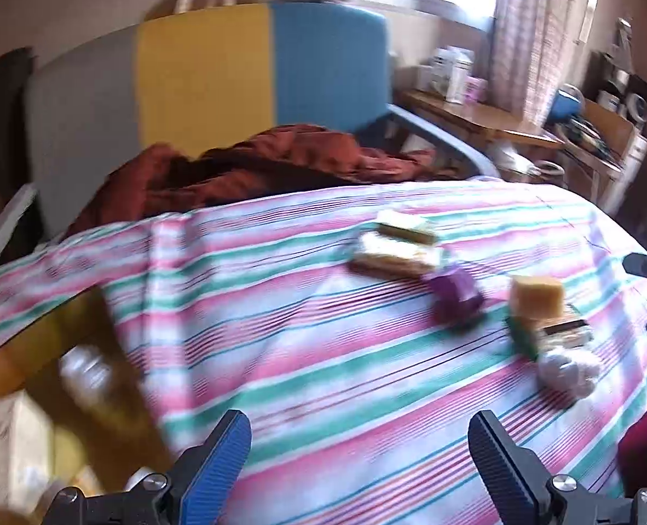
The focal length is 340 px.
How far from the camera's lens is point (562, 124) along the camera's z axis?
1459 millimetres

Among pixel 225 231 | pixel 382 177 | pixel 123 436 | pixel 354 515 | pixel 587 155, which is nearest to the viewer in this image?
pixel 354 515

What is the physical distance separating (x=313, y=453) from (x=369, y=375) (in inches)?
3.20

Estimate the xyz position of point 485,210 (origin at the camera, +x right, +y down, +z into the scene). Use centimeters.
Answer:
(26.1, -9.4, 50.4)

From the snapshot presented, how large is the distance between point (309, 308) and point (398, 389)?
0.364 feet

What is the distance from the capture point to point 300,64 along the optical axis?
85.7 centimetres

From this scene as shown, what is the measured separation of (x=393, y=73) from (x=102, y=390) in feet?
4.76

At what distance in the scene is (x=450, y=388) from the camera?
24.8 centimetres

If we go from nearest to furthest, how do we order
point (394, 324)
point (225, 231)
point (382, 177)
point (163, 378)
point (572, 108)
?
1. point (163, 378)
2. point (394, 324)
3. point (225, 231)
4. point (382, 177)
5. point (572, 108)

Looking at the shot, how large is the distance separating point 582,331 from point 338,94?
905mm

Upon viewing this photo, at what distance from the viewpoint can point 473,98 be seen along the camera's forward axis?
1.23m

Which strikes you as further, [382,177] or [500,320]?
[382,177]

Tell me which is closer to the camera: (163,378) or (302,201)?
(163,378)

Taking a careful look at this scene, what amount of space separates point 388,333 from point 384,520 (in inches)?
6.53

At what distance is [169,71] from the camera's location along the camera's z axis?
74.2cm

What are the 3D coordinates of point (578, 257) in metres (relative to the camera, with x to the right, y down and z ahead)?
(0.405, -0.026, 0.430)

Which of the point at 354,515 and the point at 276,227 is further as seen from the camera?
the point at 276,227

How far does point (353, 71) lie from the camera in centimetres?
91.7

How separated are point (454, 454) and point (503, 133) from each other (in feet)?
3.42

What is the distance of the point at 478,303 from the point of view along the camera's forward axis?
12.47 inches

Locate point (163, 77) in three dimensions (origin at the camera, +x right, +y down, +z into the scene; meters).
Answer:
(-0.438, -0.516, 0.742)

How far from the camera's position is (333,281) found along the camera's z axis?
34.4 cm

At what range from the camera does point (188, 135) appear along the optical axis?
84.3 cm
